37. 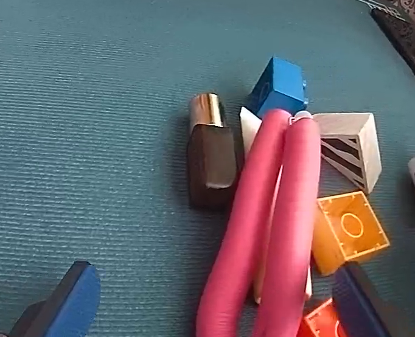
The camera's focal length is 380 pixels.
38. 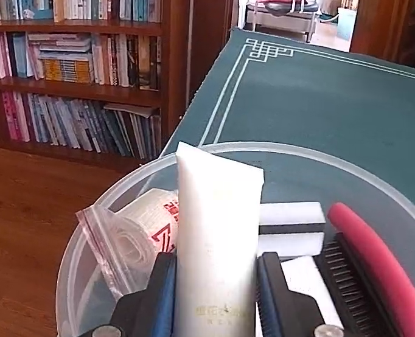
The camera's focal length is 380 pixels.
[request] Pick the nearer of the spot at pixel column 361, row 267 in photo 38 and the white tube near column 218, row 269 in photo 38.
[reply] the white tube near column 218, row 269 in photo 38
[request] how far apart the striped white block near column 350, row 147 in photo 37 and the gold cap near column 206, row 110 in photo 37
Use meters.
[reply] approximately 0.083 m
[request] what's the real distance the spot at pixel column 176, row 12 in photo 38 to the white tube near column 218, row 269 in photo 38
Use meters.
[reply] approximately 1.141 m
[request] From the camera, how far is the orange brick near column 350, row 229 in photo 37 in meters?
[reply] approximately 0.163 m
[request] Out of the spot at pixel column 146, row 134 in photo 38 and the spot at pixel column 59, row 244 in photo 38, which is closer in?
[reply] the spot at pixel column 59, row 244 in photo 38
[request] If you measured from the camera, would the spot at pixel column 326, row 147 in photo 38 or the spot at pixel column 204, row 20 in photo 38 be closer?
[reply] the spot at pixel column 326, row 147 in photo 38
